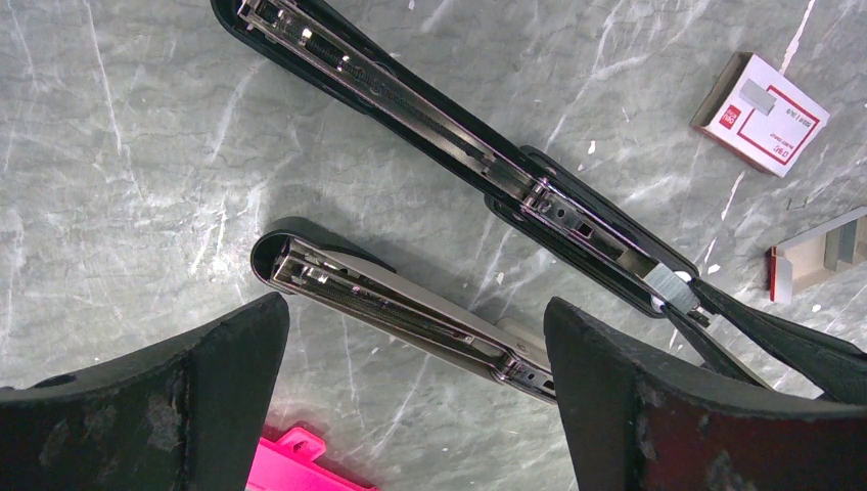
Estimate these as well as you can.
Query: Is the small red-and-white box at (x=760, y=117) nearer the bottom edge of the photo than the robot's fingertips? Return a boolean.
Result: false
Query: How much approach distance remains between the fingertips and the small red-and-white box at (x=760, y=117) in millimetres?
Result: around 115 millimeters
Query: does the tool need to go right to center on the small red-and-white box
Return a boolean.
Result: true
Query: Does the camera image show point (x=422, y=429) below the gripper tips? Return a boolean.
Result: true
